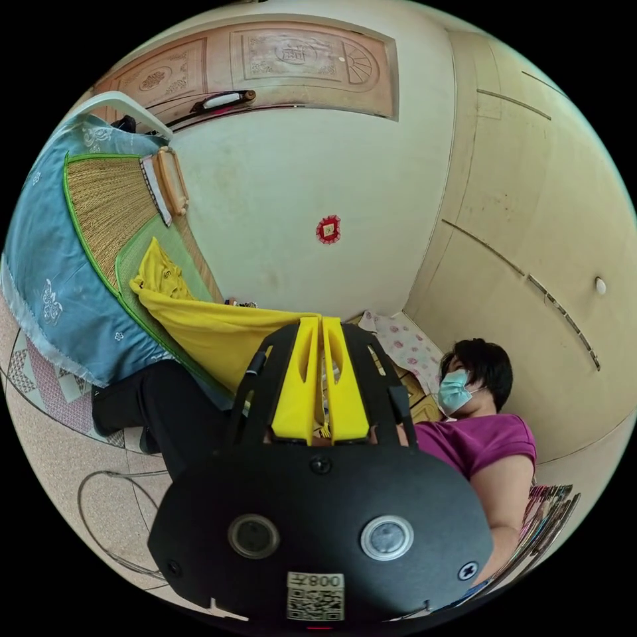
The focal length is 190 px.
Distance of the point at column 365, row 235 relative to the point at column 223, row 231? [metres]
My estimate is 1.690 m.
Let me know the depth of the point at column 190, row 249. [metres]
Looks like 1.185 m.
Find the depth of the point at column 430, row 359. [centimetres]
281.8 cm, roughly.
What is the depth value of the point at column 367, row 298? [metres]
The point at column 367, row 298 sits about 3.209 m away.
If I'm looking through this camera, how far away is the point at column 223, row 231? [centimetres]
The depth is 145.6 cm.
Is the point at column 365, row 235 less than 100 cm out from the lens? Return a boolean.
false
